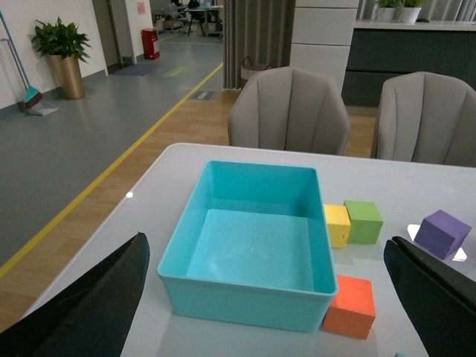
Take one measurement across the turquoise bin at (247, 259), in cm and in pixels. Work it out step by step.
True size ~ 23.4 cm
Opposite edges: (173, 232), (330, 253)
Size in the image = sqrt((330 - 173)**2 + (253 - 232)**2) = 158 px
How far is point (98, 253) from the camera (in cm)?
55.5
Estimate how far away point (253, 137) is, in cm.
103.6
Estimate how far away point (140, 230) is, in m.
0.610
